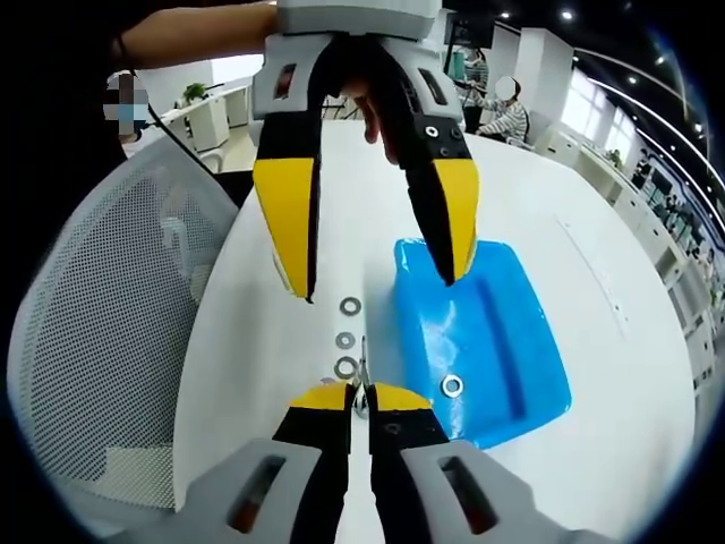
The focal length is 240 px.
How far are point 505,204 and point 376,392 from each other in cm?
40.6

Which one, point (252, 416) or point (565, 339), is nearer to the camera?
point (252, 416)

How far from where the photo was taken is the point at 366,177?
37.3 centimetres

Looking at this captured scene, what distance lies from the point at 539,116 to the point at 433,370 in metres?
2.430

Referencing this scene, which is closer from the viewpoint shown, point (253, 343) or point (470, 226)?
point (470, 226)

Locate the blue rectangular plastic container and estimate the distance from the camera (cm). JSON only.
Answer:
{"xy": [499, 329], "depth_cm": 20.3}

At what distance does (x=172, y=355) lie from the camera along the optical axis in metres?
0.180

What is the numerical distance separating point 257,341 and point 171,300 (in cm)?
11.9

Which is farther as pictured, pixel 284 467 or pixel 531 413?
pixel 531 413

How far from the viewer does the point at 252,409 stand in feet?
0.493

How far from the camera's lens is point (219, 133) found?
92.32 inches

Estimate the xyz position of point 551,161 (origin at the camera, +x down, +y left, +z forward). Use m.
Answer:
(-0.467, -0.755, 0.663)

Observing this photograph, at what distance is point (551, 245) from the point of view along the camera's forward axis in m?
0.303

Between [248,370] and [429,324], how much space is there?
16.2 cm

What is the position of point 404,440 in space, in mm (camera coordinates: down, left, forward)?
(52, -13, 62)

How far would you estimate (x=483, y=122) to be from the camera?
1.674 metres

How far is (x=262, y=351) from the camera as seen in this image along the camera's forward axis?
0.599ft

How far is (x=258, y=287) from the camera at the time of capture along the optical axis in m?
0.224

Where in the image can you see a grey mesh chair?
(113, 329)
